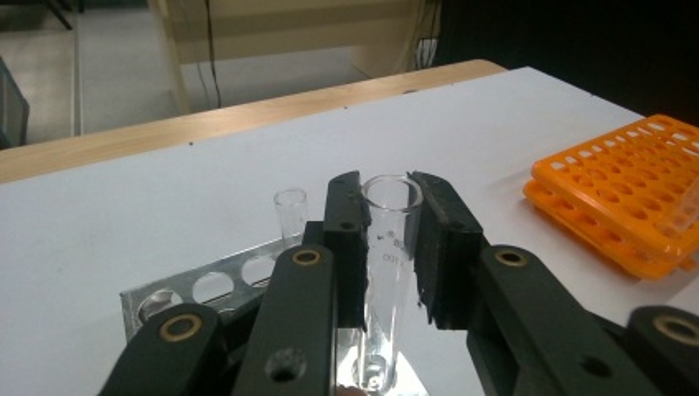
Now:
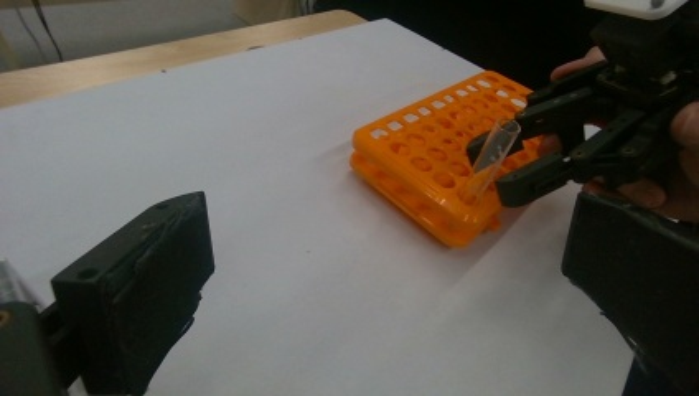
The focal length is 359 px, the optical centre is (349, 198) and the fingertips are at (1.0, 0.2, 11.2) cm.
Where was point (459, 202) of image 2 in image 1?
[657, 233]
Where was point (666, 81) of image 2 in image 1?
out of view
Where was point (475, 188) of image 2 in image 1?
[673, 223]
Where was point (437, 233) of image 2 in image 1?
[625, 264]
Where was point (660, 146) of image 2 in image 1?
out of view
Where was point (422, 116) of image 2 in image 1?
[596, 153]
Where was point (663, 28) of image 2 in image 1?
out of view
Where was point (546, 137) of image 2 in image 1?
out of view
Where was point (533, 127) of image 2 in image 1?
out of view
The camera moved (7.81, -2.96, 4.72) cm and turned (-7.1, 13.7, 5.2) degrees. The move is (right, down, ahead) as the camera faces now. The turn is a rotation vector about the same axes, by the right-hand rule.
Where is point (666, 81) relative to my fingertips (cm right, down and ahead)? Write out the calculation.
Match in image 1: out of view, so can't triangulate
Estimated depth ≈ 19.9 cm
Right of the camera ≈ 17.8 cm
Down from the camera ≈ -6.5 cm
From the fingertips = (right, down, depth) - fingertips = (17.8, -6.5, 19.9) - (1.0, 0.2, 11.2) = (16.8, -6.7, 8.7) cm
Would closing now pinch that exact spot? no
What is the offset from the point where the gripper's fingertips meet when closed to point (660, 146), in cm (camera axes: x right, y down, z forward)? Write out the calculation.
Match in image 1: out of view, so can't triangulate
Estimated depth ≈ 20.3 cm
Right of the camera ≈ 17.8 cm
Down from the camera ≈ -3.0 cm
From the fingertips = (right, down, depth) - fingertips = (17.8, -3.0, 20.3) - (1.0, 0.2, 11.2) = (16.8, -3.2, 9.1) cm
Would closing now pinch that exact spot? no
